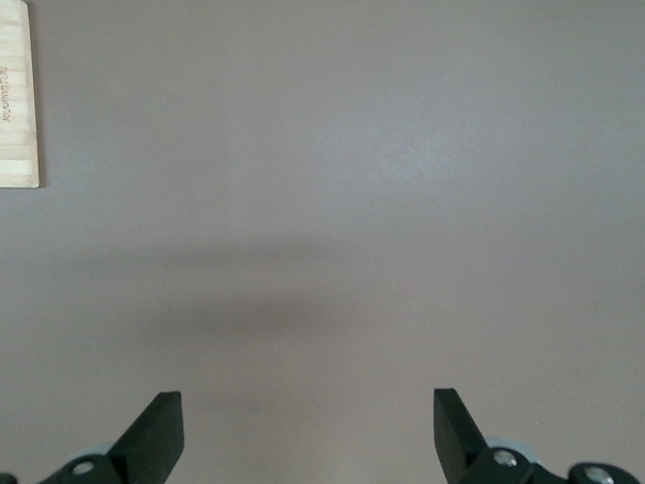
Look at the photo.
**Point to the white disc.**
This photo doesn't show any white disc.

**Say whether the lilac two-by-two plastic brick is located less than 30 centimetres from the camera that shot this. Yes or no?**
This photo doesn't show any lilac two-by-two plastic brick.

